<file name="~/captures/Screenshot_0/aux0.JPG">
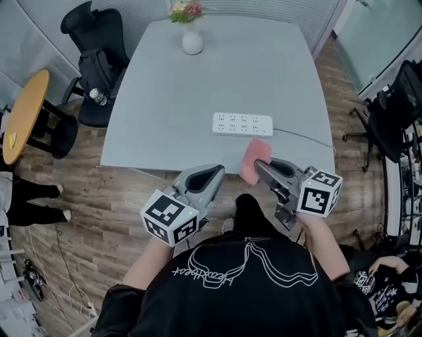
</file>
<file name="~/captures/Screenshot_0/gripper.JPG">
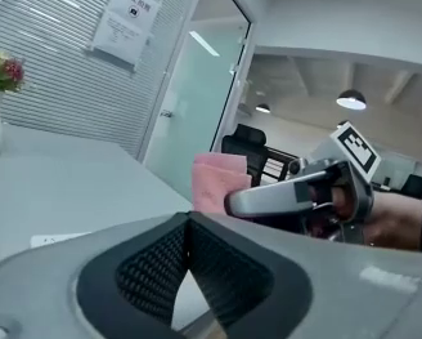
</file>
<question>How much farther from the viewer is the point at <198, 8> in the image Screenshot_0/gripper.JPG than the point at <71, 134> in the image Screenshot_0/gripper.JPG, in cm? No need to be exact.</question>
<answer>58</answer>
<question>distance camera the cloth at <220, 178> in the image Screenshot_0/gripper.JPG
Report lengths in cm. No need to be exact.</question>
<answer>18</answer>
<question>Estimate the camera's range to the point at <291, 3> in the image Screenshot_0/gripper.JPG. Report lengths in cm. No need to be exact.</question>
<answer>183</answer>
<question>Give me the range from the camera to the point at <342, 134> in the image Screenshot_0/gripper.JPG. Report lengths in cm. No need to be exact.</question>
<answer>20</answer>
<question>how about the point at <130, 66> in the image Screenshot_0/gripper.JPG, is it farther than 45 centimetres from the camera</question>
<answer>Yep</answer>
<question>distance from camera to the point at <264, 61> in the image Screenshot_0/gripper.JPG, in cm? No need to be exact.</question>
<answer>395</answer>
